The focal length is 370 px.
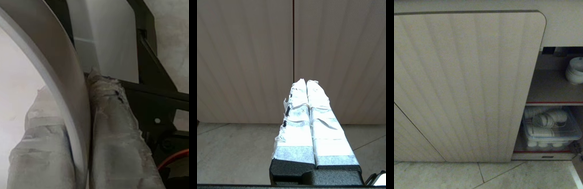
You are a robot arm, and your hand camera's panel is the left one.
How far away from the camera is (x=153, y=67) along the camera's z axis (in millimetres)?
537

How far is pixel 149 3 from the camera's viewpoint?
718mm

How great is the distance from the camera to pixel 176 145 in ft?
1.017

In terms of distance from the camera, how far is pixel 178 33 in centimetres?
72.3

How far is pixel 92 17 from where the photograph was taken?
1.672ft

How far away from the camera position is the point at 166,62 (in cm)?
75.0

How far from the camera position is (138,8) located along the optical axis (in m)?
0.512

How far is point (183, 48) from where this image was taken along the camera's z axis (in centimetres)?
73.0
